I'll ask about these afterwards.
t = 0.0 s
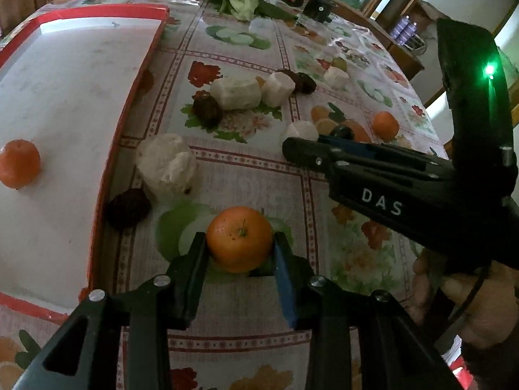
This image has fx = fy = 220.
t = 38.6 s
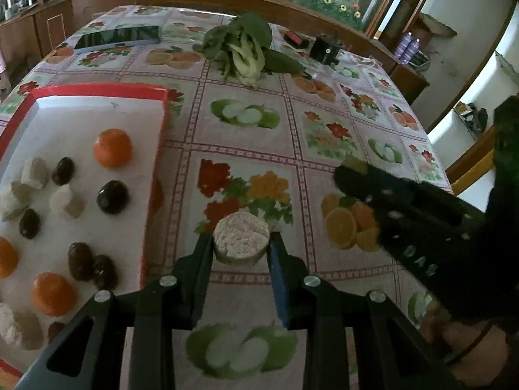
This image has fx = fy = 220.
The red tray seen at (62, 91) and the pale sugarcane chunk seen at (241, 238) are 10.3 in apart.
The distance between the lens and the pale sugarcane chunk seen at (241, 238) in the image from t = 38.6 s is 4.2 in.
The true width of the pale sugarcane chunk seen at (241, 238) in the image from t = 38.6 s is 1.1 in.
